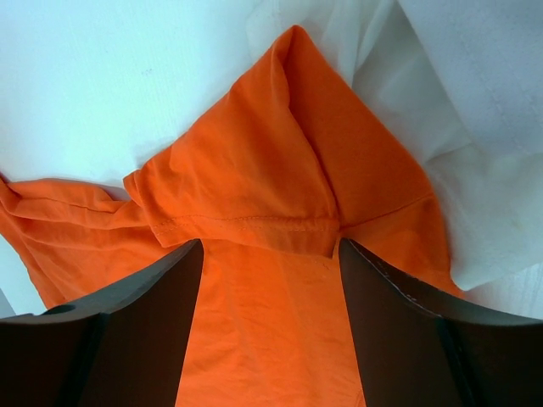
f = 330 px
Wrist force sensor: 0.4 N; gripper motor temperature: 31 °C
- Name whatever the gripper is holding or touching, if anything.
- Possibly the orange fabric
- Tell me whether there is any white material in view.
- Yes, there is white material in view.
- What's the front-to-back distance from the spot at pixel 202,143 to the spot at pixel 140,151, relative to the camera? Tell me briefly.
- I'd say 5.6 cm.
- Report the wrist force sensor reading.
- The wrist force sensor reads 0.4 N.
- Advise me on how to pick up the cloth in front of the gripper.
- Pinch a raised fold of the cloth gently and lift it slowly so that it doesn't slip or snag.
